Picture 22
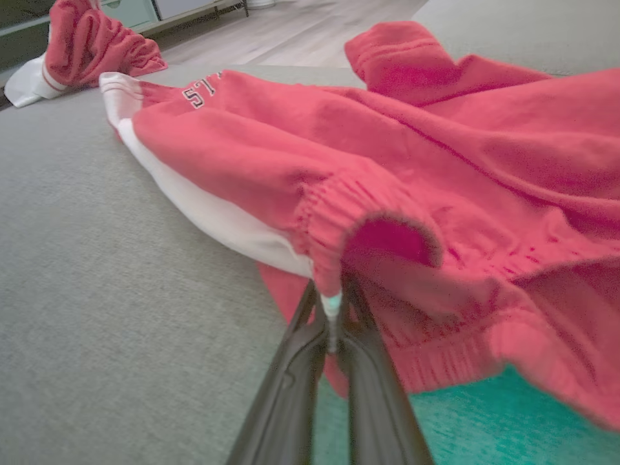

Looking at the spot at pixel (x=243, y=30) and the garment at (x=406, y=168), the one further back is the spot at pixel (x=243, y=30).
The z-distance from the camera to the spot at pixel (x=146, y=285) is 156mm.
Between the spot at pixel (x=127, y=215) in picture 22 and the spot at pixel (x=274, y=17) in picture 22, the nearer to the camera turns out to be the spot at pixel (x=127, y=215) in picture 22.
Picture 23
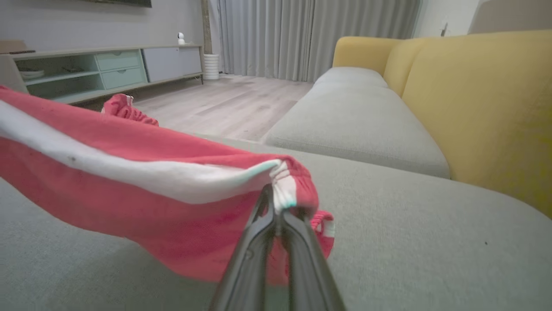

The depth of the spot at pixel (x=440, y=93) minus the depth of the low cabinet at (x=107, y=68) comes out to -967mm.
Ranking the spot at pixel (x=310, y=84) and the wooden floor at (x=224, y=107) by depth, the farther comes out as the spot at pixel (x=310, y=84).
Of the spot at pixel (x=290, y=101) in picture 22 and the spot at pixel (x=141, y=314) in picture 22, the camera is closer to the spot at pixel (x=141, y=314) in picture 22.
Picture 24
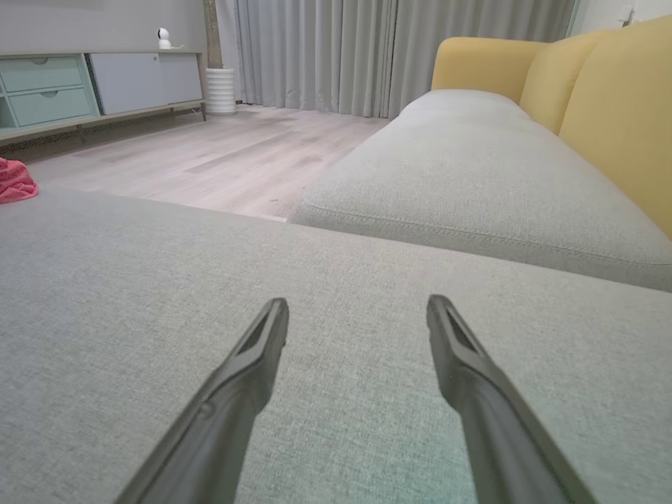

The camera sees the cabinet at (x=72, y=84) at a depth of 1918mm.
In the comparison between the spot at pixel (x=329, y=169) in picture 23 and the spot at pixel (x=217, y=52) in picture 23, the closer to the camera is the spot at pixel (x=329, y=169) in picture 23.
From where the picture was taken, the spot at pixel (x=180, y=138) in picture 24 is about 2388mm away.
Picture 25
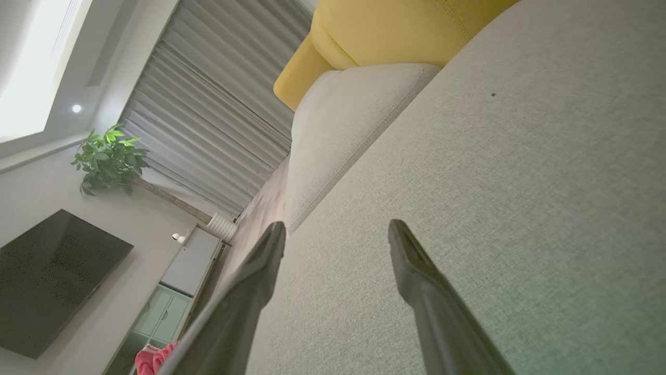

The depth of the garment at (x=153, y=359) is 517mm.
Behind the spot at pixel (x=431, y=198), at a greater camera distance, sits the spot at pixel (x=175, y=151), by 3489mm.
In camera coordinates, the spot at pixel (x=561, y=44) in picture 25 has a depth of 214mm.
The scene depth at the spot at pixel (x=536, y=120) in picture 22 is 152mm.
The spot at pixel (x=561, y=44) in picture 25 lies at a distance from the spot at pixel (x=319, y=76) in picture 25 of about 2696mm.
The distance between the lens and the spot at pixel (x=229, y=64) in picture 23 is 3927mm.
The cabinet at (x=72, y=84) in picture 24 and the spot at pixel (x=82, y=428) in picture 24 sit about 2408mm from each other.
